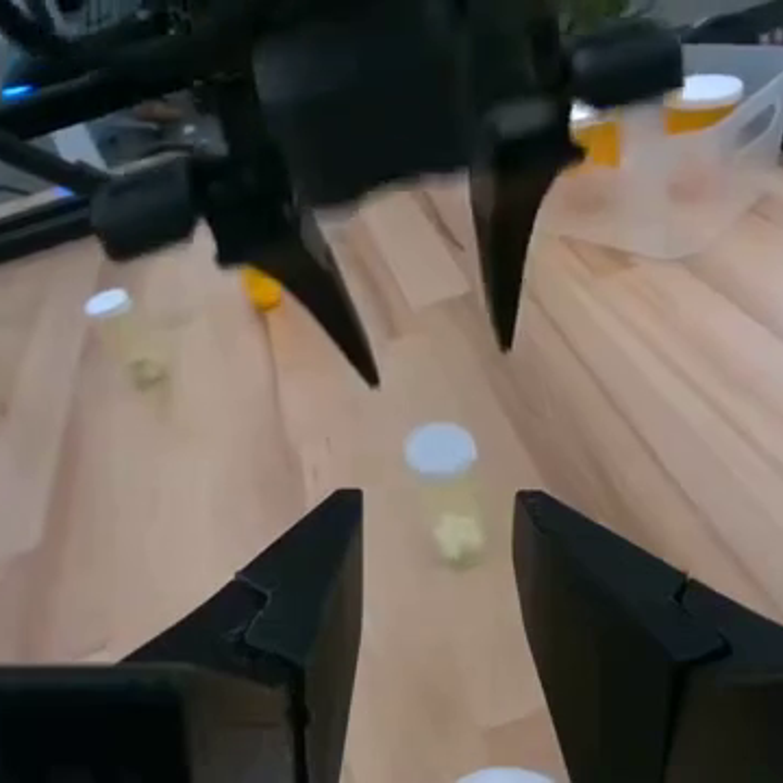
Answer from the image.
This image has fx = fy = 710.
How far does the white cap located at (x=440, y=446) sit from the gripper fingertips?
I'd put it at 6.2 in.
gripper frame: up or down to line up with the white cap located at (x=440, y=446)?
It's down.
